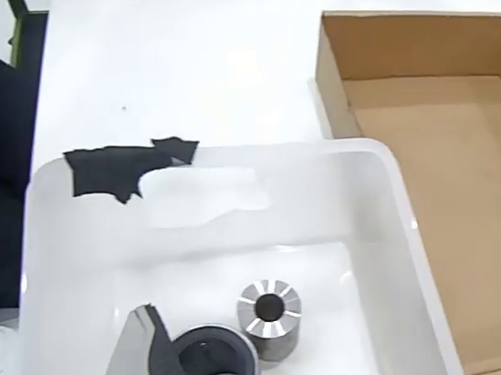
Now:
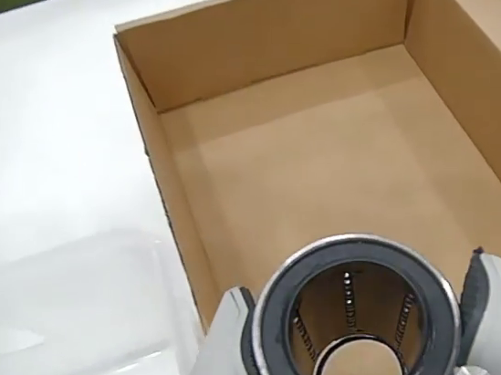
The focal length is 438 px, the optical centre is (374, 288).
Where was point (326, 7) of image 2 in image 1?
[460, 37]
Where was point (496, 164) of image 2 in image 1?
out of view
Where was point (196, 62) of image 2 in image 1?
[362, 52]
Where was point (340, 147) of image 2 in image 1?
[451, 138]
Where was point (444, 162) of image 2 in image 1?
out of view
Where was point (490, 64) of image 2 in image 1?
out of view
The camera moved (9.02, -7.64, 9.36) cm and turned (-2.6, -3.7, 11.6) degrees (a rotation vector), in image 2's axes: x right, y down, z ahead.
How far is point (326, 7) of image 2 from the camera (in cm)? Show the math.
In image 1: (460, 37)
Lens distortion: too large to triangulate
Depth by eye ≈ 30.1 cm
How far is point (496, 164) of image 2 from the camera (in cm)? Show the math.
In image 1: out of view, so can't triangulate
Depth by eye ≈ 29.5 cm
